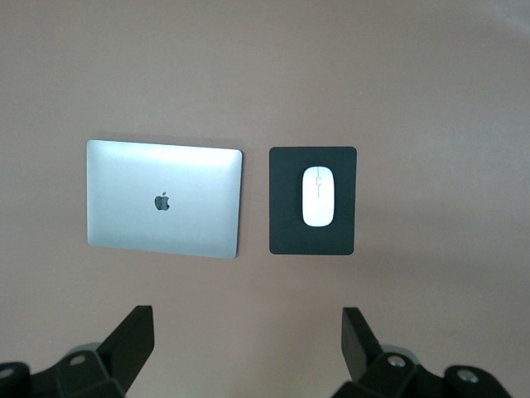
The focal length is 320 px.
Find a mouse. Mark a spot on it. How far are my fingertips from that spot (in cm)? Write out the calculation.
Where the fingertips would meet: pixel (247, 324), depth: about 16.4 cm
Mouse: pixel (317, 180), depth: about 58.4 cm
Forward = object depth - fingertip depth = 58.4 - 16.4 = 42.0 cm
Right of the fingertips: about 10.1 cm
Down from the fingertips: about -10.3 cm
Distance = sqrt(forward^2 + right^2 + down^2) = sqrt(42.0^2 + 10.1^2 + (-10.3)^2) = 44.4 cm
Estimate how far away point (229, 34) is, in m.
0.588
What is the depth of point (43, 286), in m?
0.673
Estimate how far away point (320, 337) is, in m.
0.656
